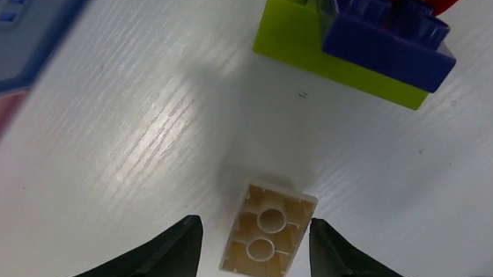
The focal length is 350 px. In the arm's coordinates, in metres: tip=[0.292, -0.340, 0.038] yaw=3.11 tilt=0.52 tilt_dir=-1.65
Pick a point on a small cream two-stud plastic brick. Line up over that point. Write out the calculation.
Small cream two-stud plastic brick: pixel (267, 233)
Spot straight below the gripper: (250, 222)
Error right in the image ≈ 0.007 m
Error up in the image ≈ -0.006 m
Image right, in the arm's axes = (cos(yaw), sin(yaw)) = (cos(3.11), sin(3.11)) = (-1.000, 0.032)
Image up, in the arm's axes = (-sin(yaw), cos(yaw)) = (-0.032, -1.000)
Move = error right × image right + error up × image up = 0.007 × (-1.000, 0.032) + (-0.006) × (-0.032, -1.000) = (-0.007, 0.006) m
Target = tip + move = (0.292, -0.340) + (-0.007, 0.006) = (0.285, -0.334) m
Distance to move = √((-0.007)² + 0.006²) = 0.009 m
Lined up before moving (within 0.02 m)? 0.009 < 0.02, so yes
